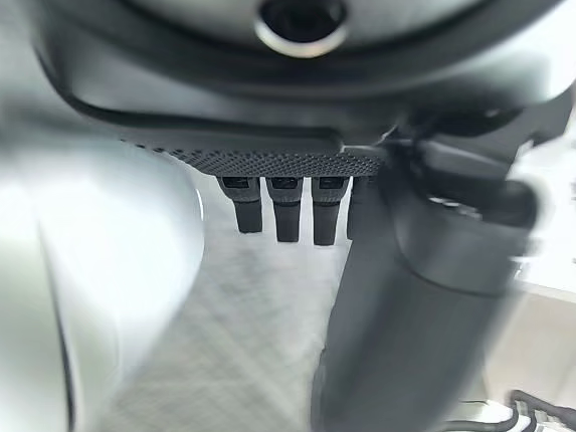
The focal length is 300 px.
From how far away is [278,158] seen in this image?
3.01 inches

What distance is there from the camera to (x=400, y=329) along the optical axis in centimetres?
6.2

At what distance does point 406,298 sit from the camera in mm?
59

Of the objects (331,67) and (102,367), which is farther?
(102,367)

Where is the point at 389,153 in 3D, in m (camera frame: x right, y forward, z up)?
(0.021, 0.062, 0.013)

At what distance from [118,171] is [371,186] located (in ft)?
0.619

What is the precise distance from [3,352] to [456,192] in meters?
0.160

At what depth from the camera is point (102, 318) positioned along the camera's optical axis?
0.515 ft

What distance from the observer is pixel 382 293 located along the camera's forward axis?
0.210 ft

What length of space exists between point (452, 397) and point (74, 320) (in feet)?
0.505

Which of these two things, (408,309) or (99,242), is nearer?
(408,309)

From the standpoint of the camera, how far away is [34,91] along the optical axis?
175 mm

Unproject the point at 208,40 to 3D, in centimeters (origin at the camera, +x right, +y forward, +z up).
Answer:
(-1.2, 5.1, 2.7)

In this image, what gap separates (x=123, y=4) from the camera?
4.7 cm

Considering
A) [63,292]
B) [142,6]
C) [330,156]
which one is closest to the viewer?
[142,6]

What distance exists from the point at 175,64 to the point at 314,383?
0.085 meters

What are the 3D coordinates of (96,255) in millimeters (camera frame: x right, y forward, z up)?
(-92, 154, -19)

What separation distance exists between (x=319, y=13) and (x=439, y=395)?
78 mm

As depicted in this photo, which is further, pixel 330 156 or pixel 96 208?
pixel 96 208

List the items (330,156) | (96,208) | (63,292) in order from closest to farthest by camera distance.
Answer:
(330,156)
(63,292)
(96,208)

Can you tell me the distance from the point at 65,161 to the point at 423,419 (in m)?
0.213

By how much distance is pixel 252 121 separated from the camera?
59 millimetres

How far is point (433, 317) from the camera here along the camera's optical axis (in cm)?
5.9
